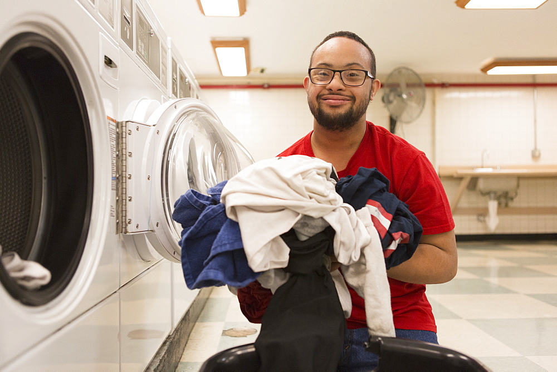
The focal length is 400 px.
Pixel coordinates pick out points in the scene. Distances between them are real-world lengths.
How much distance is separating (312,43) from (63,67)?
4.03 meters

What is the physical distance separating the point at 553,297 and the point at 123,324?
3.11 metres

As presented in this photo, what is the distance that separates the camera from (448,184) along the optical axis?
597cm

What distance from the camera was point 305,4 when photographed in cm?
356

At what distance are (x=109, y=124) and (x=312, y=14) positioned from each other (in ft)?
10.6

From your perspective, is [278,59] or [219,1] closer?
[219,1]

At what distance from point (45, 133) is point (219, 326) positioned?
1.95m

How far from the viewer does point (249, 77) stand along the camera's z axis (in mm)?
5961

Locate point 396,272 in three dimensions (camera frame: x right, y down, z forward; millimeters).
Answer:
(293, 215, 1004)

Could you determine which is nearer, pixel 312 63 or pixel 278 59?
pixel 312 63

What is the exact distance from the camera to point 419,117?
5977mm

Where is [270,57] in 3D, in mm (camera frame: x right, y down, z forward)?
(-93, -1599, 5008)

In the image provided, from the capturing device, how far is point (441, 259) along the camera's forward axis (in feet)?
3.46

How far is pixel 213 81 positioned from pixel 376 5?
3.02 metres

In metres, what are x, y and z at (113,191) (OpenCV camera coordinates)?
(-0.41, 0.01, 1.00)

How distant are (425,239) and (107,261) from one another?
819mm

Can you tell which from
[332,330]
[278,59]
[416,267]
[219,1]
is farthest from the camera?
[278,59]

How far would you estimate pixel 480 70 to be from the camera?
5617 mm

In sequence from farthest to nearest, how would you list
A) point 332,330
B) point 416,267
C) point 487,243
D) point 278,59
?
point 487,243, point 278,59, point 416,267, point 332,330

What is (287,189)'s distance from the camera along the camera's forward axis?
2.34 feet

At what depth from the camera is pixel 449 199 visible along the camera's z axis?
5.95 m

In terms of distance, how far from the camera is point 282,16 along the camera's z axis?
12.5 ft

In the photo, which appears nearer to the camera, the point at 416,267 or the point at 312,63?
the point at 416,267
